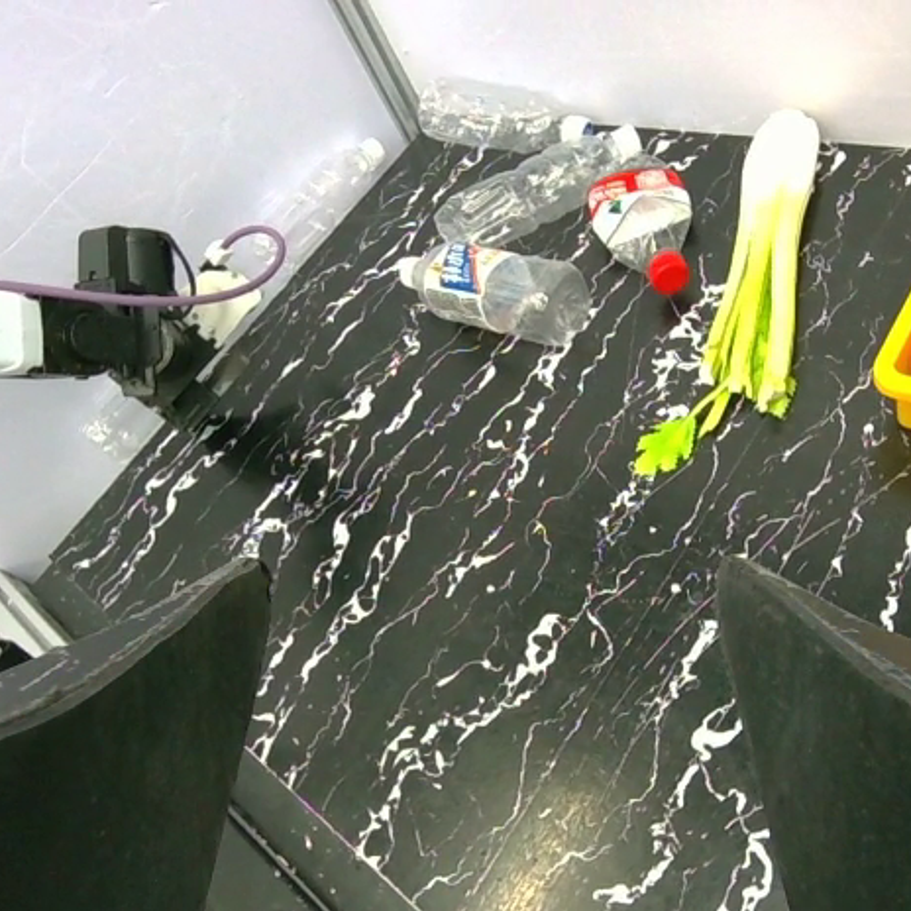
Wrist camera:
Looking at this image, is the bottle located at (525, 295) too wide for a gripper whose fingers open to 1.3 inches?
yes
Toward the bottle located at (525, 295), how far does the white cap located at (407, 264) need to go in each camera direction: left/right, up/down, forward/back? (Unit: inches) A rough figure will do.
right by 4 inches, then down by 2 inches, then back by 4 inches
